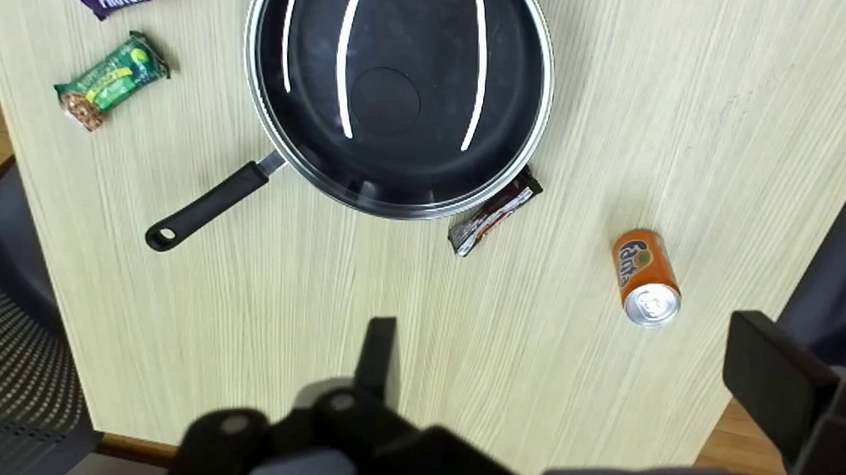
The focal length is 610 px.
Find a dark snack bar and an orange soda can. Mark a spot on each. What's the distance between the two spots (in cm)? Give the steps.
Dark snack bar: at (522, 187), depth ≈ 63.1 cm
Orange soda can: at (641, 261), depth ≈ 61.9 cm
Difference in the image plane ≈ 14.1 cm
Depth difference = 63.1 - 61.9 = 1.2 cm
Distance = √(difference in the image plane² + depth difference²) = √(14.1² + 1.2²) = 14.2 cm
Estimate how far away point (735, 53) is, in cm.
55.6
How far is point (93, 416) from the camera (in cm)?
97.3
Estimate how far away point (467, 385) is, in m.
0.834
